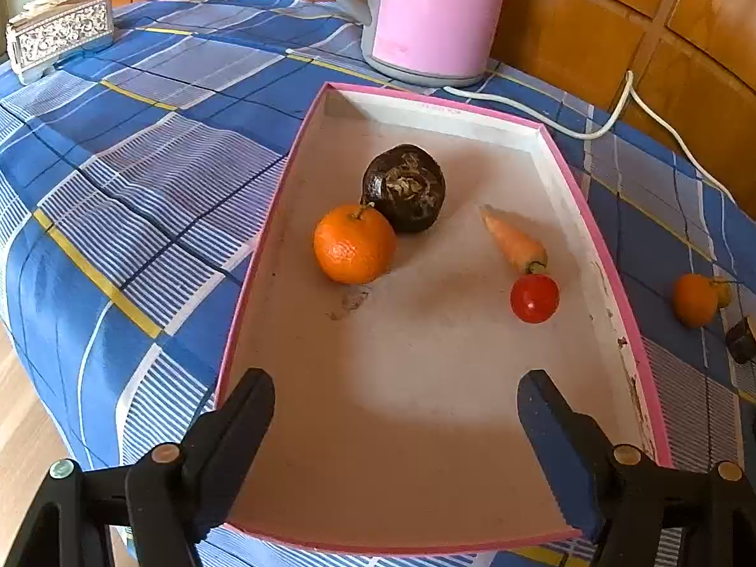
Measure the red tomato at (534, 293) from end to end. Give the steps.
Real span ≈ 2.5 cm
Edges: (534, 273), (534, 323)
Span in the image = 323 − 273 = 50 px
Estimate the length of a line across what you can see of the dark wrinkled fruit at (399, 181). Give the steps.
Real span ≈ 4.7 cm
Edges: (373, 159), (438, 214)
Span in the image = √((438 − 373)² + (214 − 159)²) = 85 px
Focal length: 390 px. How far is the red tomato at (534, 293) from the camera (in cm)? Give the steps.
Distance = focal length × real span ÷ span in the image = 390 × 2.5 ÷ 50 = 19.5 cm
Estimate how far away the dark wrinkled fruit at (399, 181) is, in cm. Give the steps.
Distance = focal length × real span ÷ span in the image = 390 × 4.7 ÷ 85 = 21.6 cm
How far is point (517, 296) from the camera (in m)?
0.19
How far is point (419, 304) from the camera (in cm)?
19.6
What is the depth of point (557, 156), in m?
0.28
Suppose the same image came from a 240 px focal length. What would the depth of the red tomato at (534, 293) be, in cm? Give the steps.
Distance = focal length × real span ÷ span in the image = 240 × 2.5 ÷ 50 = 12.0 cm
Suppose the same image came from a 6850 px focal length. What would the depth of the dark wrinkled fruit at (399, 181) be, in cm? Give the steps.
Distance = focal length × real span ÷ span in the image = 6850 × 4.7 ÷ 85 = 378.8 cm
